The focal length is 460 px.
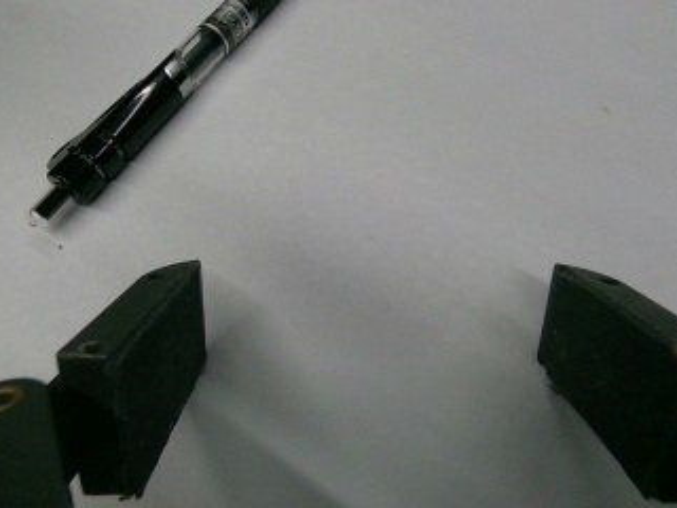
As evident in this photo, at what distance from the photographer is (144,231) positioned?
118mm

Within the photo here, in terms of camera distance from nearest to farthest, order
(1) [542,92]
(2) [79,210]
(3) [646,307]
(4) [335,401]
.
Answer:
(3) [646,307]
(4) [335,401]
(2) [79,210]
(1) [542,92]

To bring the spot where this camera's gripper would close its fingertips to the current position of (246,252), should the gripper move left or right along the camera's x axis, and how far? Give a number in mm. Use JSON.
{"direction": "left", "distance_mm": 29}

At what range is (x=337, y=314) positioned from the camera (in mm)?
108

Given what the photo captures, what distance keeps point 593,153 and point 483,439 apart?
88mm

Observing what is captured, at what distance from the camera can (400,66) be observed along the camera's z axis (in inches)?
5.89

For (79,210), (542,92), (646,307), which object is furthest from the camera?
(542,92)

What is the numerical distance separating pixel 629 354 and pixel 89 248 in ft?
0.384

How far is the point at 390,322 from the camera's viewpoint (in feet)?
0.351

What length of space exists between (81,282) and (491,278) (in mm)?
100

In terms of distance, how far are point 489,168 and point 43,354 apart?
12.2 centimetres

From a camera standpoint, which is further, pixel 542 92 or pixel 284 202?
pixel 542 92

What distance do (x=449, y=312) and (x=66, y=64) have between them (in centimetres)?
14.5

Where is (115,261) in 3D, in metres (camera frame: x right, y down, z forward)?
(-0.056, 0.002, 0.113)

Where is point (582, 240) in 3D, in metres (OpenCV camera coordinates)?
(0.062, -0.004, 0.119)

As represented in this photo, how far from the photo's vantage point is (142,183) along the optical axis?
4.93 inches

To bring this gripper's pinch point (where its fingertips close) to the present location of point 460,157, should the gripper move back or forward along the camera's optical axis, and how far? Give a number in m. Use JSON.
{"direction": "forward", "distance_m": 0.019}

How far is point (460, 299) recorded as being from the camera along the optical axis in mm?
110

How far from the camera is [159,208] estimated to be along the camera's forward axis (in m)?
0.121

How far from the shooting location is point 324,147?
132mm

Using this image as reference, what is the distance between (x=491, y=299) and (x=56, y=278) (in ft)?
0.348

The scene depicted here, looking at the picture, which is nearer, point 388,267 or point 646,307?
point 646,307

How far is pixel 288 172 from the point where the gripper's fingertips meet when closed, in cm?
3.8

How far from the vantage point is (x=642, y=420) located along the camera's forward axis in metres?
0.066

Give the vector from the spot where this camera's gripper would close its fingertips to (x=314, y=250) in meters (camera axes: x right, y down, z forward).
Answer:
(-0.012, -0.007, 0.003)

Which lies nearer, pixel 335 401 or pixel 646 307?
pixel 646 307

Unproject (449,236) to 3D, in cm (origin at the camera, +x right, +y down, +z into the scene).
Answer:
(2.8, -0.5, 11.8)
